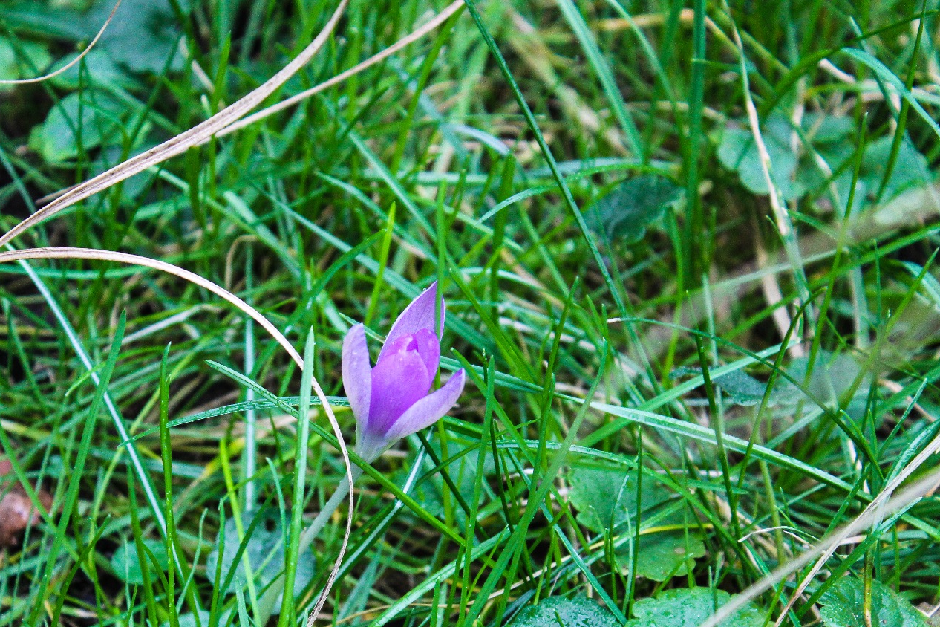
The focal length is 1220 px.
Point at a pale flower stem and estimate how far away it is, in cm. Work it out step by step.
Position in the image: (306, 542)
Opposite edges: (258, 616), (357, 466)
Apparent span = √((357 − 258)² + (616 − 466)²) = 180 px
Actual span ≈ 4.6 cm
Depth = focal length × actual span / apparent span = 1220 × 4.6 / 180 = 31.2 cm
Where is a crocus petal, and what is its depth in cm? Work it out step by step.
Position in the image: (357, 376)
Opposite edges: (353, 325), (361, 433)
Apparent span = √((361 − 353)² + (433 − 325)²) = 108 px
Actual span ≈ 2.5 cm
Depth = focal length × actual span / apparent span = 1220 × 2.5 / 108 = 28.2 cm
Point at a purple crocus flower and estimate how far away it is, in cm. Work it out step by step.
Position in the image: (397, 377)
Opposite edges: (367, 458), (436, 282)
Apparent span = √((436 − 367)² + (458 − 282)²) = 189 px
Actual span ≈ 4.4 cm
Depth = focal length × actual span / apparent span = 1220 × 4.4 / 189 = 28.4 cm
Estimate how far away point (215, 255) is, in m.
0.43
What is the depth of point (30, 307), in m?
0.44
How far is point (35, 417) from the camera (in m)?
0.41
